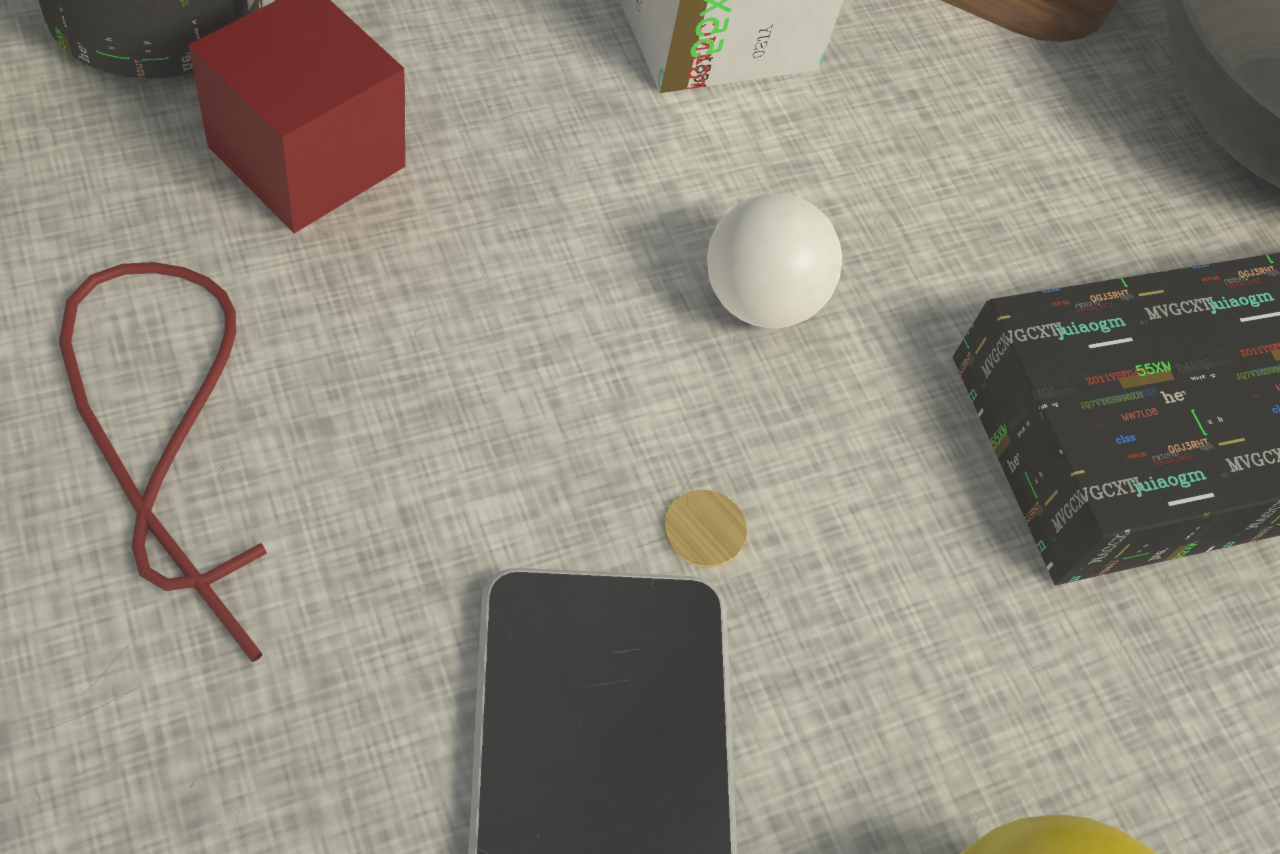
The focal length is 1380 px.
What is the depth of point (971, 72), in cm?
52.6
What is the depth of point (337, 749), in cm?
36.4
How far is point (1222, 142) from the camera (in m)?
0.498
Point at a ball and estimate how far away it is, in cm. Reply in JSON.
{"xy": [774, 260], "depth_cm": 41.8}
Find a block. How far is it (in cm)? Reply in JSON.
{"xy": [301, 106], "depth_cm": 41.2}
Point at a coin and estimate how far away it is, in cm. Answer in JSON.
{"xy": [705, 528], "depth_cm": 41.0}
